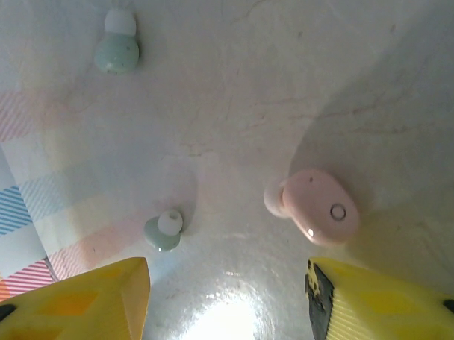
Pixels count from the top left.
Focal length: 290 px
With x increasing rightward in the image, would sorting the list [the pale green earbud at (x=116, y=56), the pink earbud at (x=309, y=197)] by ascending x leave it unchanged?
yes

If someone named the wrong side of the pale green earbud at (x=116, y=56) for the pink earbud at (x=309, y=197) from the camera's view, which side would a correction say: right or left?
right

In a depth map from this camera where larger values mean farther, would the pale green earbud at (x=116, y=56) have a smaller value than the pink earbud at (x=309, y=197)?
no

Calling sorted(objects, key=lambda o: o.y) on pixel coordinates with y pointing down, which is last, the pale green earbud at (x=116, y=56) or the pink earbud at (x=309, y=197)?
the pink earbud

